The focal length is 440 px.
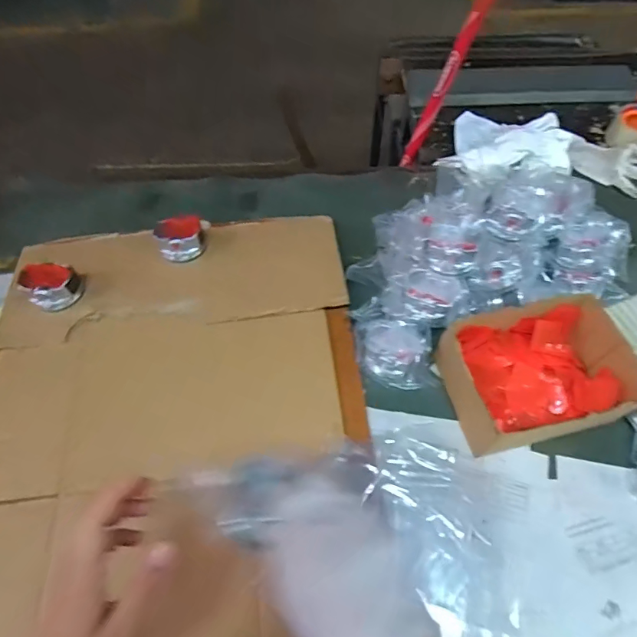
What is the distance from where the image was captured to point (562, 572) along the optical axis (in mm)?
463

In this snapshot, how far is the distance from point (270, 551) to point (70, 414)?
0.35 meters

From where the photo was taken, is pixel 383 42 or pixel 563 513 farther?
pixel 383 42

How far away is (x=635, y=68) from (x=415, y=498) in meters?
1.00

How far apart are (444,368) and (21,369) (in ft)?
1.82

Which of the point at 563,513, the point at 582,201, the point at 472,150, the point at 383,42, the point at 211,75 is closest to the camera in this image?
the point at 563,513

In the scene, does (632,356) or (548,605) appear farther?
(632,356)

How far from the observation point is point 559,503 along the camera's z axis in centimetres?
50.2

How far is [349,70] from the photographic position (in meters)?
1.87

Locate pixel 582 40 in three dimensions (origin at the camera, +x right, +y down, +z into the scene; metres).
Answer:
(0.717, -0.754, 1.201)

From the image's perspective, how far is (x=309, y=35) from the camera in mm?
1745

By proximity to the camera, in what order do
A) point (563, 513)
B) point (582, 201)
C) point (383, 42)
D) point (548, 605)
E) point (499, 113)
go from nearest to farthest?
point (548, 605)
point (563, 513)
point (582, 201)
point (499, 113)
point (383, 42)

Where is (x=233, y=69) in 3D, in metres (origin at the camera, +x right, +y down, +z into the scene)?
(-0.320, -0.940, 1.720)

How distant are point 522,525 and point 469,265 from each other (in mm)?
318

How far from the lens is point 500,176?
2.431 feet

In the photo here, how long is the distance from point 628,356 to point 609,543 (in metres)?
0.21

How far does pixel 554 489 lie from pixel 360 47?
191.5 cm

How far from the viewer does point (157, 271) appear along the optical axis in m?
0.73

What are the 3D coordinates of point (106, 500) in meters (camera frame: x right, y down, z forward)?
(-0.141, 0.122, 0.295)

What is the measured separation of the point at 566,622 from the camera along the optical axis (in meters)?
0.44

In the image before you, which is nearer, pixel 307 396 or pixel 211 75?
pixel 307 396

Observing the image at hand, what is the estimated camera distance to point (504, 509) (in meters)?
0.50

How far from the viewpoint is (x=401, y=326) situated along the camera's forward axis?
57.4cm
